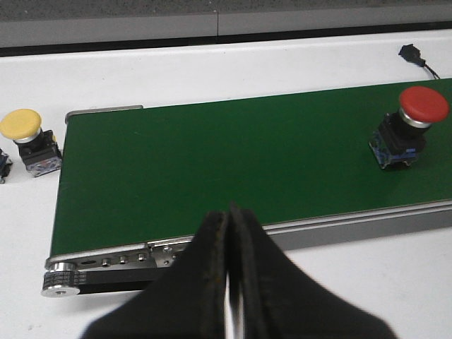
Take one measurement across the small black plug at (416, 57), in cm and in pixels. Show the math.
True size ≈ 4.2 cm
Edges: (403, 47), (425, 64)
Apparent size = √((425 - 403)² + (64 - 47)²) = 28 px
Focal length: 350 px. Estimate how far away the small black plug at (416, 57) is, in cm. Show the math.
Distance = focal length · true size / apparent size = 350 · 4.2 / 28 = 52.5 cm
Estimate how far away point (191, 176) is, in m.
0.324
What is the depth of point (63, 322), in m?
0.312
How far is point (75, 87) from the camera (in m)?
0.477
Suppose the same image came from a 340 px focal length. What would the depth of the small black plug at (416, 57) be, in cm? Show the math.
Distance = focal length · true size / apparent size = 340 · 4.2 / 28 = 51.0 cm
